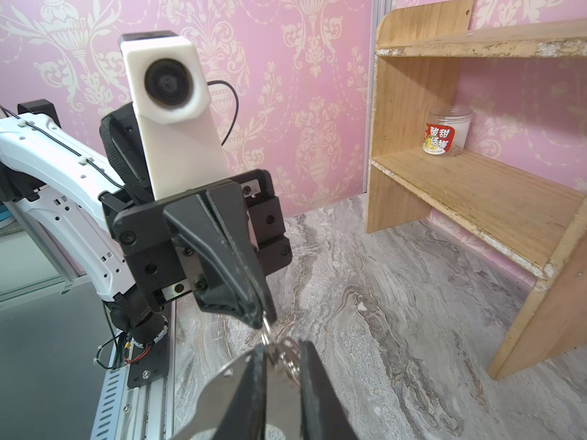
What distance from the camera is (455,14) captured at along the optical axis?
1.626 feet

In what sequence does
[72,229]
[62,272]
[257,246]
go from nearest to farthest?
[257,246] < [72,229] < [62,272]

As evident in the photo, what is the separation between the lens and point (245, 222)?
124 mm

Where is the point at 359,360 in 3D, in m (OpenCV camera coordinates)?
(0.116, 0.234, 0.452)

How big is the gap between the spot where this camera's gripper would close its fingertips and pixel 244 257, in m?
0.038

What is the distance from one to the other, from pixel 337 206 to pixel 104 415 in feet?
2.433

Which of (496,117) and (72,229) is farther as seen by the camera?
(496,117)

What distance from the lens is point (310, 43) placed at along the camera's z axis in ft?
2.222

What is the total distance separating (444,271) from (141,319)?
65.1 centimetres

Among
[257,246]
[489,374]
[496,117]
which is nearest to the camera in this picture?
[257,246]

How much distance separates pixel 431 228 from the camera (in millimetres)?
713

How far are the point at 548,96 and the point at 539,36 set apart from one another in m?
0.250

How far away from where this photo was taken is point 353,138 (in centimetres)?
86.3

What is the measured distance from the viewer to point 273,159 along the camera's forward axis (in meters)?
0.792

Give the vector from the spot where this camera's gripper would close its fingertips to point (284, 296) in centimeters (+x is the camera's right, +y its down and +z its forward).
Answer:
(-1.7, 11.7, 48.5)

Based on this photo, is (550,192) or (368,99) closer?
(550,192)

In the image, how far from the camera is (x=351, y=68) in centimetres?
74.9

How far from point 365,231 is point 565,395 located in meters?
0.446

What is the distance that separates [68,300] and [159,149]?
2.496 feet

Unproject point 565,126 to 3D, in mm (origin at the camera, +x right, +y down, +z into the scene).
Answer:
(455, -148, 433)

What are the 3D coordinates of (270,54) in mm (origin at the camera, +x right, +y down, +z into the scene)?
(-63, -417, 654)

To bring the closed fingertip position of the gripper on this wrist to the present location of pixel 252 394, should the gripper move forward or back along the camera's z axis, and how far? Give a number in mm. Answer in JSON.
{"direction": "back", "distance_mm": 27}

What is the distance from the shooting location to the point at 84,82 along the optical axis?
53.8 centimetres

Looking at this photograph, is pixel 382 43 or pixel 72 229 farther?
pixel 382 43

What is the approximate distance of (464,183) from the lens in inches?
18.49

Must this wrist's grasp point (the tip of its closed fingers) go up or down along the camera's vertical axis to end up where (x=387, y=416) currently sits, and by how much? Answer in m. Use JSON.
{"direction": "down", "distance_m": 0.229}

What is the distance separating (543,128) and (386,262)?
374 mm
